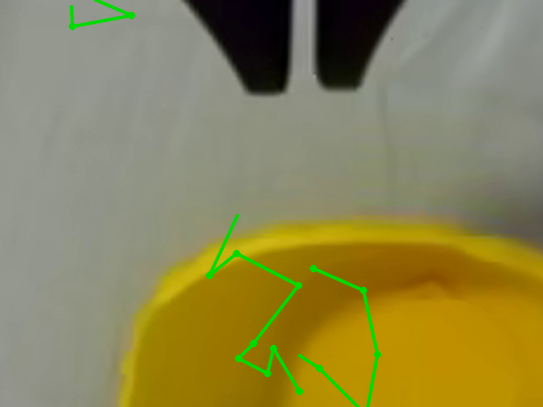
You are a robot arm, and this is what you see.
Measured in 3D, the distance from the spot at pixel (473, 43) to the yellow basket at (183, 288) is 183 mm.
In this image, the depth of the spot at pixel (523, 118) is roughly 387 mm.
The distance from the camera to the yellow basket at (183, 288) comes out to 288 mm.
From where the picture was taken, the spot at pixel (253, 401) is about 390 mm away.
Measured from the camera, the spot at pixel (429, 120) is 393 mm away.
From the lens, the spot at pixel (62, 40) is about 416 mm away.
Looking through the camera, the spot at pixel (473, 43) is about 389 mm away.
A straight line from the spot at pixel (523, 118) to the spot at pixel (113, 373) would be 221 mm long.
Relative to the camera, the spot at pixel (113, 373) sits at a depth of 416 mm.
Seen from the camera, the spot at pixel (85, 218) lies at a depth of 417 mm.
